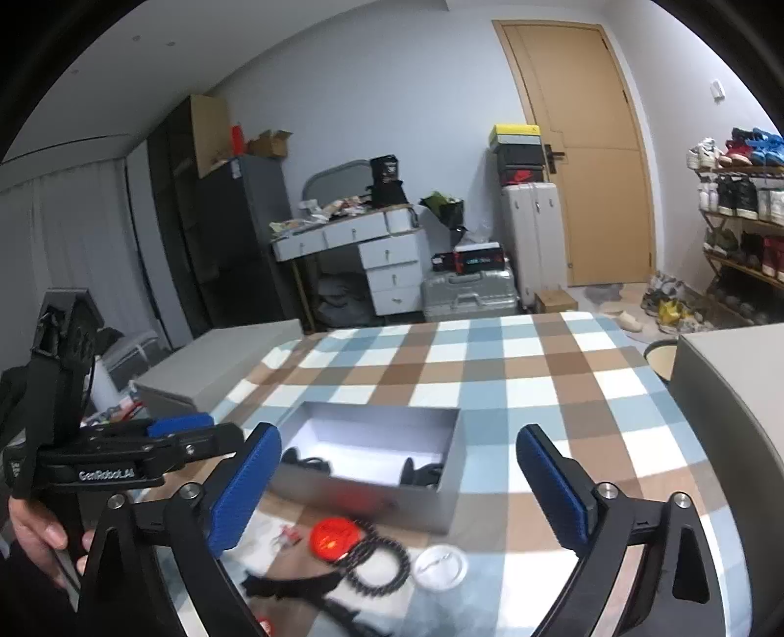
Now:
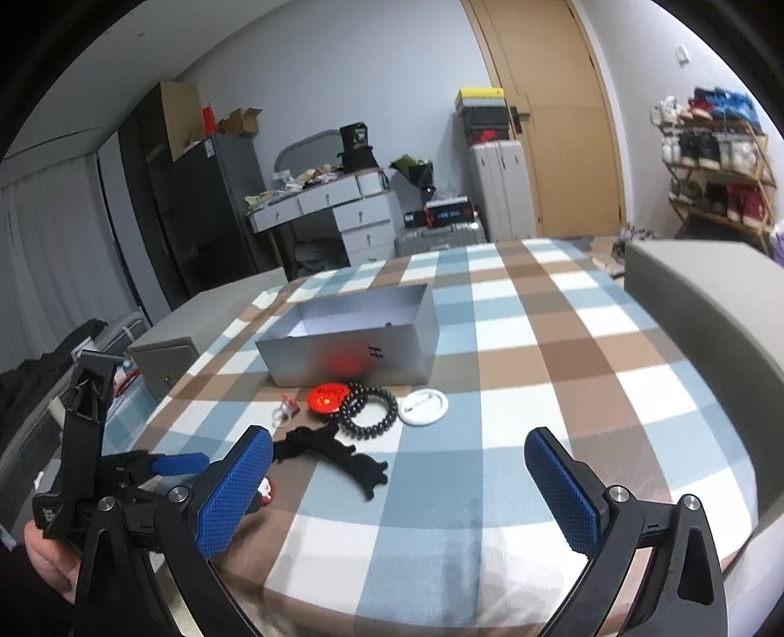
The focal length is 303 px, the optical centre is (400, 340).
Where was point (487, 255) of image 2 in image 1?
[524, 334]
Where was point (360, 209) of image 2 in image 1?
[387, 247]
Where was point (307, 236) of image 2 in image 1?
[331, 269]
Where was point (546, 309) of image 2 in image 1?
[589, 429]
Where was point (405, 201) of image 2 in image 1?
[434, 240]
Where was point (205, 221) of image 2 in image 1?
[228, 243]
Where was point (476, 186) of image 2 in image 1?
[507, 229]
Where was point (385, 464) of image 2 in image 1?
[390, 633]
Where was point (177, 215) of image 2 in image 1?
[201, 234]
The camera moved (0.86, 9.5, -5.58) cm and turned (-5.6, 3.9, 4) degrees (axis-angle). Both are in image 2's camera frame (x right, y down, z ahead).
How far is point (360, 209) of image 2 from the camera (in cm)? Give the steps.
In image 1: (387, 247)
Lens distortion: too large to triangulate
Estimated depth: about 167.8 cm
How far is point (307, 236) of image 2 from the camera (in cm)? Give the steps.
In image 1: (331, 269)
Lens distortion: too large to triangulate
Estimated depth: about 222.8 cm
